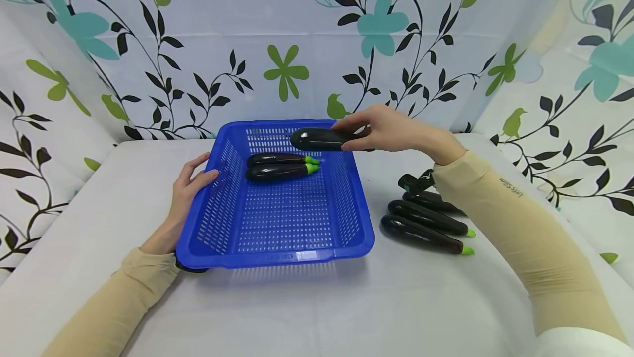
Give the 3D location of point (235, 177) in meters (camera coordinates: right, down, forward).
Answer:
(-0.179, -0.003, 0.501)

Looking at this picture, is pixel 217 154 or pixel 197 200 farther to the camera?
pixel 217 154

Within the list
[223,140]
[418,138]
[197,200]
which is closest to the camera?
[418,138]

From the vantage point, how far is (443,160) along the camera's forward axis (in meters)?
0.32

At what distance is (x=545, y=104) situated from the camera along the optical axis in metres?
0.54

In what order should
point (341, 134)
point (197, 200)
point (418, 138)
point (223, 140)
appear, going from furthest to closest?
point (223, 140) → point (341, 134) → point (197, 200) → point (418, 138)

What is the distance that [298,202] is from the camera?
1.619ft

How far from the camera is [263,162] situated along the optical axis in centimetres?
53.6

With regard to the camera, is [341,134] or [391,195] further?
[391,195]

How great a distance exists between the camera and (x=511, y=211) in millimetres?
283

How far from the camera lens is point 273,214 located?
1.539 ft

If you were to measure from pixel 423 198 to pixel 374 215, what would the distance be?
111 mm

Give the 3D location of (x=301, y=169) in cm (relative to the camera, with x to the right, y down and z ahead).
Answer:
(-4.4, -2.1, 54.1)

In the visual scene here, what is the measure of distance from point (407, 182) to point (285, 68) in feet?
1.28

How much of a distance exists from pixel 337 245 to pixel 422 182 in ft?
0.62

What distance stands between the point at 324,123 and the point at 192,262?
385mm

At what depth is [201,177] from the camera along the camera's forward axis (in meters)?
0.39

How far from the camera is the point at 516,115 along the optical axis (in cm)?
59.6

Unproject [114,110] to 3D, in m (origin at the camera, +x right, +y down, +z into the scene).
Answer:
(-0.524, -0.190, 0.606)

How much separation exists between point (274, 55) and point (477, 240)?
1.887 ft

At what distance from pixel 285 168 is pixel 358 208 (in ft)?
0.76

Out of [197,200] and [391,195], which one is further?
[391,195]

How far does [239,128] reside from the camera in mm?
530
